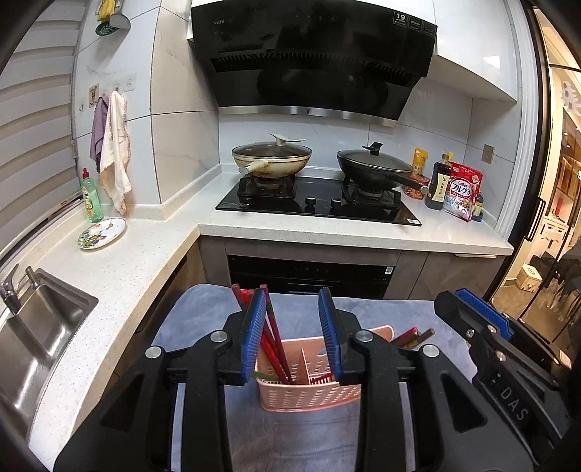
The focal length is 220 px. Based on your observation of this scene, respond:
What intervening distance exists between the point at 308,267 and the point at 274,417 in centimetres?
52.0

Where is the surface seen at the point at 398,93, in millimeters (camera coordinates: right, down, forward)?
(479, -630, 762)

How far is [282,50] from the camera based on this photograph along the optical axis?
0.60 metres

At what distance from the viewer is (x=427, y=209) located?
2.936 ft

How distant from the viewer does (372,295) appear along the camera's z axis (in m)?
0.80

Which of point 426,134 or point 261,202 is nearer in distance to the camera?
point 261,202

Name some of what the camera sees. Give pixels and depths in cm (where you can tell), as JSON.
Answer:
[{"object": "decorated plate", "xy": [102, 233], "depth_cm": 55.6}, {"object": "pink perforated utensil holder", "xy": [309, 394], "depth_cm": 22.9}, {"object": "green soap bottle", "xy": [91, 200]}, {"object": "blue-grey cloth", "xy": [298, 436]}, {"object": "white L-shaped counter", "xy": [145, 261], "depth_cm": 48.5}, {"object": "sink", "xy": [33, 334]}]

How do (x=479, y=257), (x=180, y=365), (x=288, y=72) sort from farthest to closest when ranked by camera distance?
(x=288, y=72)
(x=479, y=257)
(x=180, y=365)

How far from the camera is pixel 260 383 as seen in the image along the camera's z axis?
0.666 ft

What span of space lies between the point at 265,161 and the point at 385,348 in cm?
73.3

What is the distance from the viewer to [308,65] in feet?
2.36

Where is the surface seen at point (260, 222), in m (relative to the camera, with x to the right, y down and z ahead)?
(-0.097, -0.042, 0.695)

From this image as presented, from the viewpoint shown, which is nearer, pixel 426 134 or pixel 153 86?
pixel 153 86

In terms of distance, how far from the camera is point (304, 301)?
19.54 inches

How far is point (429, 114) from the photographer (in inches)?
36.09

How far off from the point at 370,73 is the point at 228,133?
76.5 centimetres

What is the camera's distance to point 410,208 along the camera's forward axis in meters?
0.88

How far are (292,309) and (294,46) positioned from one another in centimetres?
83.9
